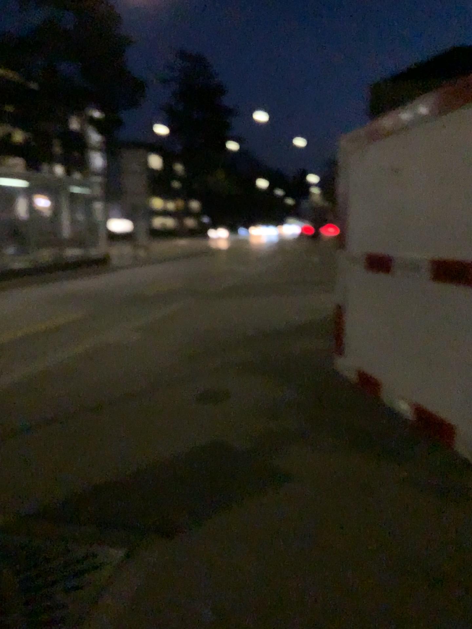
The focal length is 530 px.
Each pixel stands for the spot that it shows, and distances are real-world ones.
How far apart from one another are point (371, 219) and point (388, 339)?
3.18 ft

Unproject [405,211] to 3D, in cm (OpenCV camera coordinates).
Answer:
(118, -67, 370)

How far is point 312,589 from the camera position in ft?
6.53

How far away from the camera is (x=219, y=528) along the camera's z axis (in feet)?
7.95

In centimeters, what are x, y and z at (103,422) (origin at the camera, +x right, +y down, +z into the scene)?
(-92, 80, 373)

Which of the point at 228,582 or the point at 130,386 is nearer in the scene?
the point at 228,582

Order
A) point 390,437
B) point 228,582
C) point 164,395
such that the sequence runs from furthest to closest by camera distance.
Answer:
1. point 164,395
2. point 390,437
3. point 228,582

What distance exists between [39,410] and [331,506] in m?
2.42

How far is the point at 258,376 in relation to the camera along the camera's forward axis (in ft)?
16.0

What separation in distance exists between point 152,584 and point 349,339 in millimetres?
3186

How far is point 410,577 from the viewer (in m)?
2.05

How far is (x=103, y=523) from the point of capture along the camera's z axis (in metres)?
2.49

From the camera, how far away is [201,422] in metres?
3.73

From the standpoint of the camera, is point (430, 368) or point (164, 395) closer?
point (430, 368)

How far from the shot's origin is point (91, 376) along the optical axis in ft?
16.1

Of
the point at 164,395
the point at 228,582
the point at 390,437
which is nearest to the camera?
the point at 228,582

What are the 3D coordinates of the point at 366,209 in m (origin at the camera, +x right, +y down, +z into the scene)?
(1.06, -0.80, 4.33)

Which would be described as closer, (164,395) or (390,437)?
(390,437)

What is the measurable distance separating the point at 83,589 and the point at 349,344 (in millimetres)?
3314

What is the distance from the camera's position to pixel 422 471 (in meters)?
2.91

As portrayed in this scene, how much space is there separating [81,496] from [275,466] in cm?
106

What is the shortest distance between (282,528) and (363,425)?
4.61ft

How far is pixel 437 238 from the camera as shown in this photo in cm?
334
